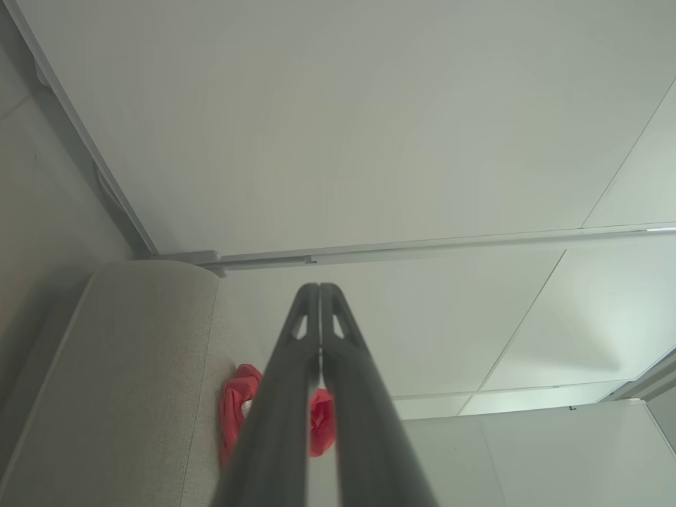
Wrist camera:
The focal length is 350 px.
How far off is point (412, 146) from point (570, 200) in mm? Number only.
453
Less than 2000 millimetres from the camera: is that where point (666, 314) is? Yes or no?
yes
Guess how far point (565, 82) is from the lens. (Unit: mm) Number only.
661
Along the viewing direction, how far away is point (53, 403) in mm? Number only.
412
